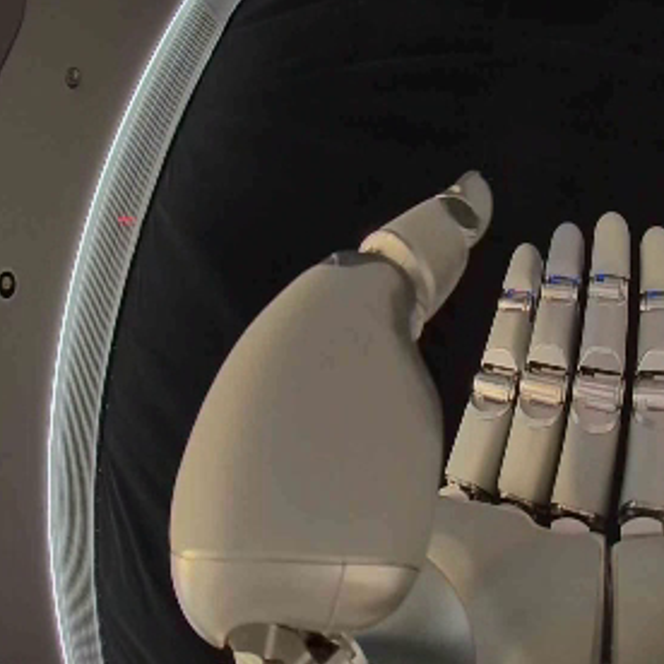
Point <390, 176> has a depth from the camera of 69.4 centimeters.
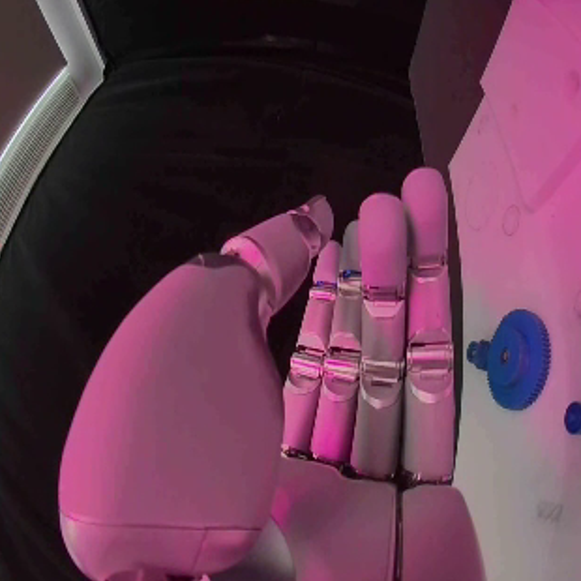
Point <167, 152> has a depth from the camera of 85.4 centimeters.
